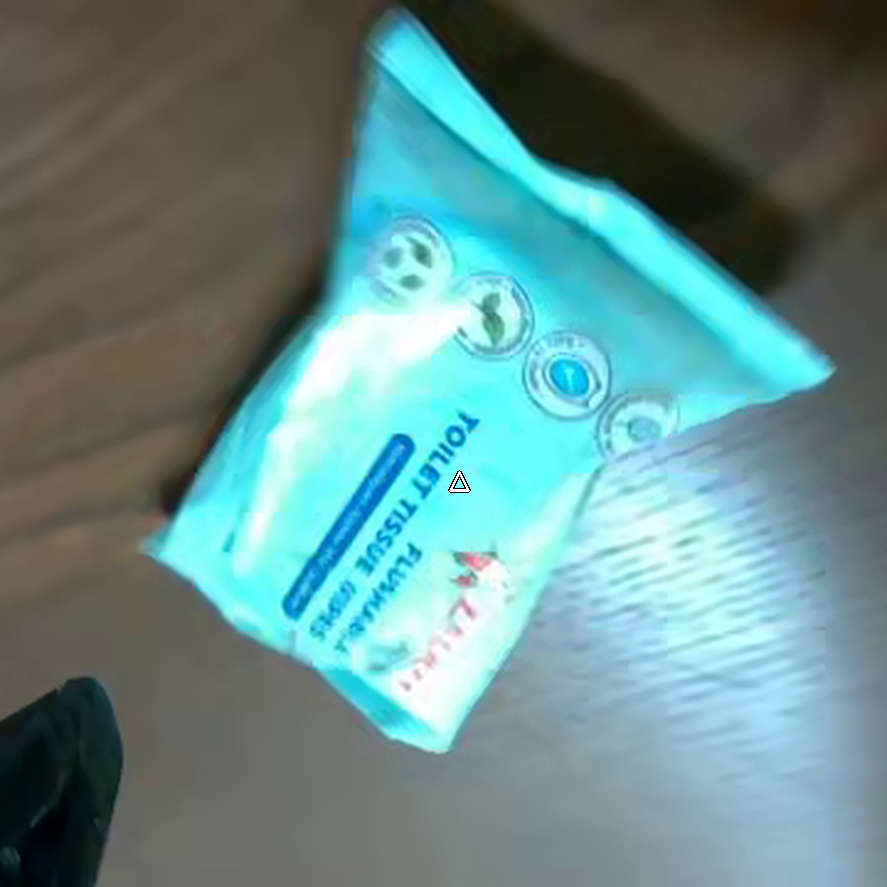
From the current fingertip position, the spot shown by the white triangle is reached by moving eight millimetres to the left, four millimetres up and fifty-seven millimetres forward.
